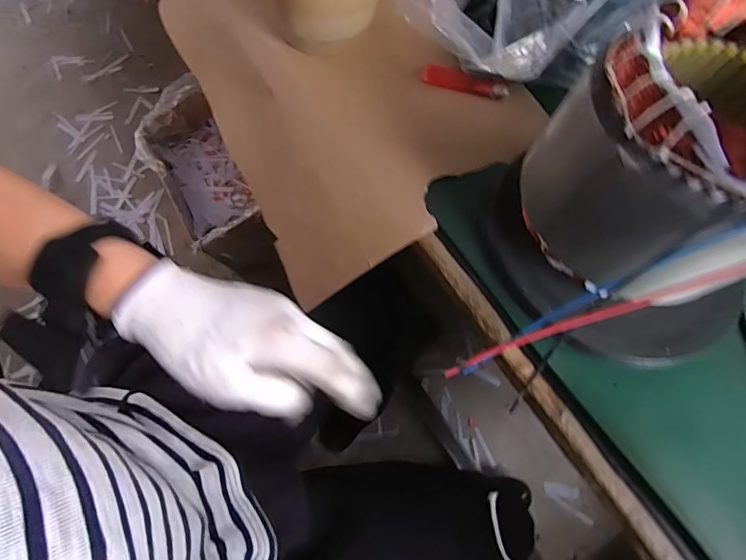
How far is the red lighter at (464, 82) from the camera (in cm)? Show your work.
Opposite edges: (421, 72), (508, 91)
True size ~ 8.8 cm
Size in pixels = sqrt((508 - 421)**2 + (91 - 72)**2) = 89 px
Focal length ~ 460 px
Depth = focal length * true size / size in pixels = 460 * 8.8 / 89 = 45.5 cm
